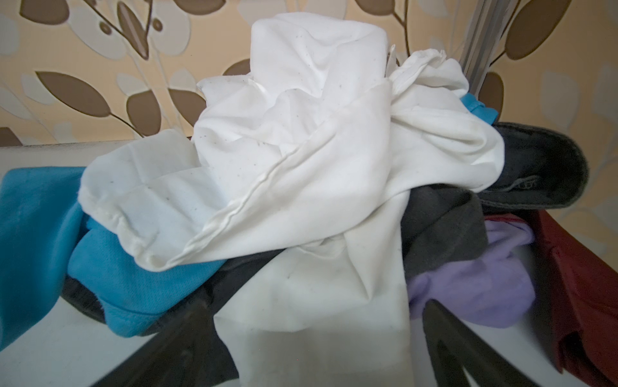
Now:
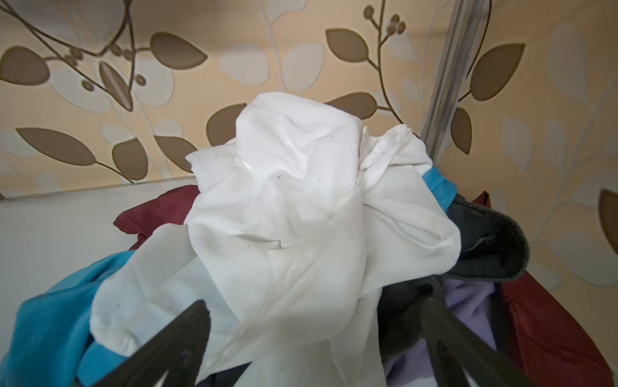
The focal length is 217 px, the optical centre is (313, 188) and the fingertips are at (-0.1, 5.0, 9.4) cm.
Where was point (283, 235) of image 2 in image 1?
[297, 135]
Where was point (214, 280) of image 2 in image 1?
[217, 182]
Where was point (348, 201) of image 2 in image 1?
[375, 86]
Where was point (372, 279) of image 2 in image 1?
[398, 180]
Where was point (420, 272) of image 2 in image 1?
[456, 176]
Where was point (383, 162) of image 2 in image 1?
[413, 70]
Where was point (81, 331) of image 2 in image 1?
[74, 221]
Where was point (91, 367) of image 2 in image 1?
[80, 256]
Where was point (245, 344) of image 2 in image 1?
[245, 221]
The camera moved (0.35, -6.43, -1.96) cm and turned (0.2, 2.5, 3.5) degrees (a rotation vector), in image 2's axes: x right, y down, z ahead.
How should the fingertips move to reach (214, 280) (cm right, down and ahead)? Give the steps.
Same point in image 1: (217, 182)
Lens distortion: small
With the camera's turn undone = (217, 182) rotated by (-0.2, -2.5, -3.5) degrees = (205, 189)
Shift in y = 189 - 280 = -91 px
Pixels from centre = 189 - 188 = 1 px
Depth = (focal length × move down - pixels from centre × move ahead) / shift = (217 × (-6.43) - 1 × (-1.96)) / (-91) = (-1395.31 - (-1.96)) / (-91) = -1393.35 / (-91) = 15.3 cm
Right of the camera ≈ -7.1 cm
Down from the camera ≈ 6.1 cm
Offset = (right, down, depth) - fingertips = (-7.1, 6.1, 15.3) - (-0.1, 5.0, 9.4) = (-7.0, 1.1, 5.9) cm
Would closing now pinch that exact spot? no
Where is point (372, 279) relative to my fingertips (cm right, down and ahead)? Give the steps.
Same point in image 1: (398, 180)
Lens distortion: small
With the camera's turn undone = (398, 180) rotated by (-0.2, -2.5, -3.5) degrees = (387, 176)
Shift in y = 176 - 279 = -103 px
Pixels from centre = 176 - 188 = -12 px
Depth = (focal length × move down - pixels from centre × move ahead) / shift = (217 × (-6.43) - (-12) × (-1.96)) / (-103) = (-1395.31 - 23.52) / (-103) = -1418.83 / (-103) = 13.8 cm
Right of the camera ≈ 3.7 cm
Down from the camera ≈ 5.4 cm
Offset = (right, down, depth) - fingertips = (3.7, 5.4, 13.8) - (-0.1, 5.0, 9.4) = (3.8, 0.4, 4.4) cm
Would closing now pinch that exact spot? no
